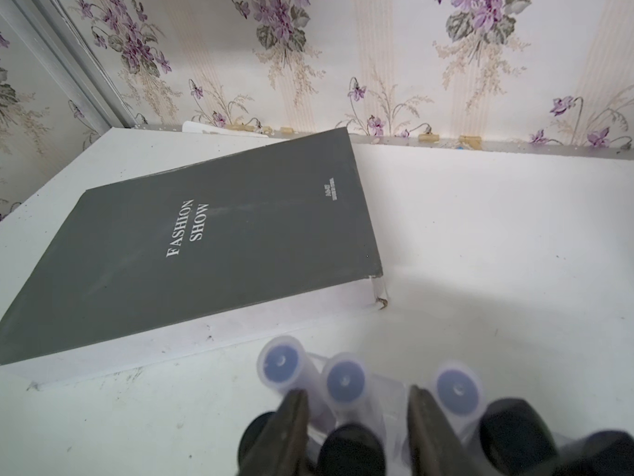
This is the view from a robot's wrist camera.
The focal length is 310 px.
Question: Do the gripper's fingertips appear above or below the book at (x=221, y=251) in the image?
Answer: below

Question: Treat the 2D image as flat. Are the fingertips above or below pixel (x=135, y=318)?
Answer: below

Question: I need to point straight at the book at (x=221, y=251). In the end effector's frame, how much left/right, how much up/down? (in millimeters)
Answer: left: 99 mm / down: 30 mm

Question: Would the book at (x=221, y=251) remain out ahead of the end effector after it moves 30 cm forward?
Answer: nope

